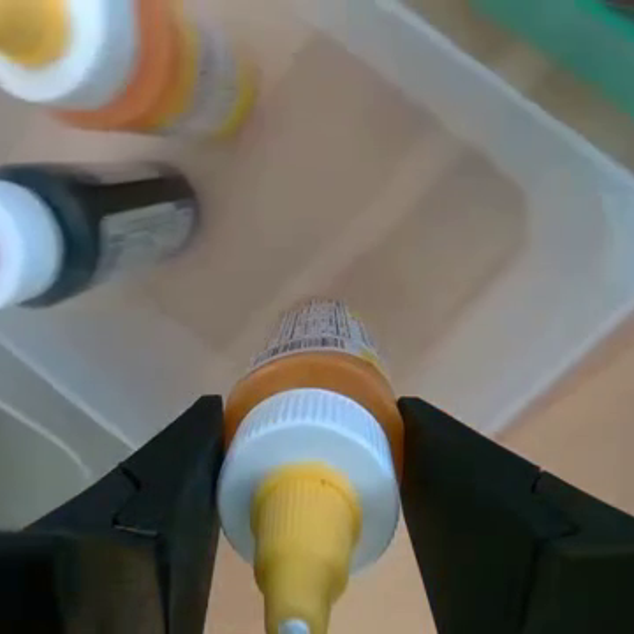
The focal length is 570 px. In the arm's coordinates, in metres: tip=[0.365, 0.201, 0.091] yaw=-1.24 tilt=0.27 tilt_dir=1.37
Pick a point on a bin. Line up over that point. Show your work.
Bin: pixel (622, 212)
Spot straight below the gripper: (308, 421)
Gap right in the picture: about 0.063 m
Gap up in the picture: about 0.039 m
Picture right, in the arm's axes = (cos(yaw), sin(yaw)) = (cos(-1.24), sin(-1.24)) = (0.325, -0.946)
Picture up, in the arm's axes = (-sin(yaw), cos(yaw)) = (0.946, 0.325)
Move = gap right * picture right + gap up * picture up = 0.063 * (0.325, -0.946) + 0.039 * (0.946, 0.325) = (0.057, -0.047) m
Target = tip + move = (0.365, 0.201) + (0.057, -0.047) = (0.422, 0.154) m
Length of the move = sqrt(0.057^2 + (-0.047)^2) = 0.074 m
Already lined up (within 0.02 m)? 0.074 >= 0.02, so no
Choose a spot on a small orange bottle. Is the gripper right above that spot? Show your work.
Small orange bottle: pixel (312, 381)
Spot straight below the gripper: (308, 421)
Gap right in the picture: about 0.003 m
Gap up in the picture: about 0.012 m
Picture right, in the arm's axes = (cos(yaw), sin(yaw)) = (cos(-1.24), sin(-1.24)) = (0.325, -0.946)
Picture up, in the arm's axes = (-sin(yaw), cos(yaw)) = (0.946, 0.325)
Move = gap right * picture right + gap up * picture up = 0.003 * (0.325, -0.946) + 0.012 * (0.946, 0.325) = (0.012, 0.001) m
Target = tip + move = (0.365, 0.201) + (0.012, 0.001) = (0.377, 0.202) m
Length of the move = sqrt(0.012^2 + 0.001^2) = 0.012 m
Lined up (within 0.02 m)? 0.012 < 0.02, so yes
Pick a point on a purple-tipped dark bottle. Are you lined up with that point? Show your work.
Purple-tipped dark bottle: pixel (39, 238)
Spot straight below the gripper: (308, 421)
Gap right in the picture: about -0.058 m
Gap up in the picture: about 0.035 m
Picture right, in the arm's axes = (cos(yaw), sin(yaw)) = (cos(-1.24), sin(-1.24)) = (0.325, -0.946)
Picture up, in the arm's axes = (-sin(yaw), cos(yaw)) = (0.946, 0.325)
Move = gap right * picture right + gap up * picture up = -0.058 * (0.325, -0.946) + 0.035 * (0.946, 0.325) = (0.014, 0.066) m
Target = tip + move = (0.365, 0.201) + (0.014, 0.066) = (0.379, 0.267) m
Length of the move = sqrt(0.014^2 + 0.066^2) = 0.067 m
Lined up (within 0.02 m)? 0.067 >= 0.02, so no
